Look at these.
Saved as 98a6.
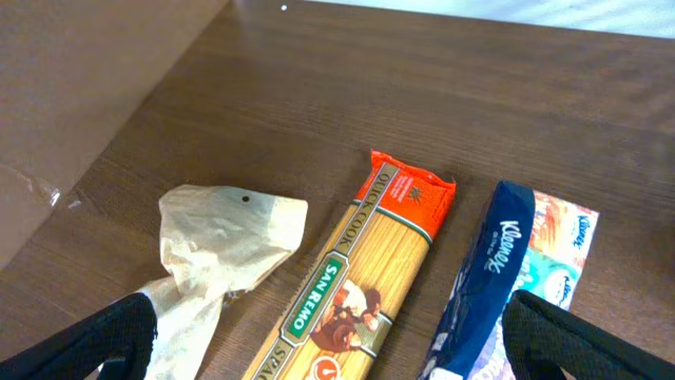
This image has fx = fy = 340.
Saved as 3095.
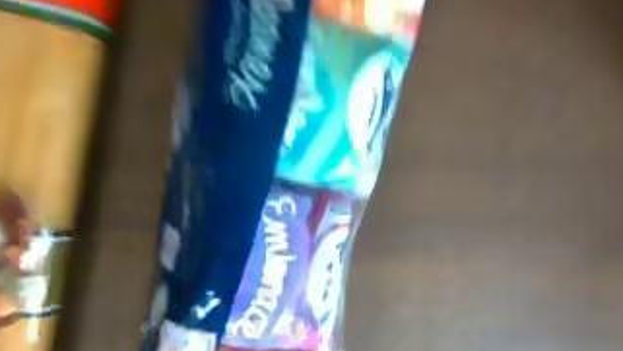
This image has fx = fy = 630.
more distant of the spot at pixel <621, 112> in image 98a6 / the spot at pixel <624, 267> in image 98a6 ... the spot at pixel <621, 112> in image 98a6
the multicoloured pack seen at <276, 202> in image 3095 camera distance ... 19.7 centimetres
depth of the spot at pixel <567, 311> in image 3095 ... 29.9 centimetres
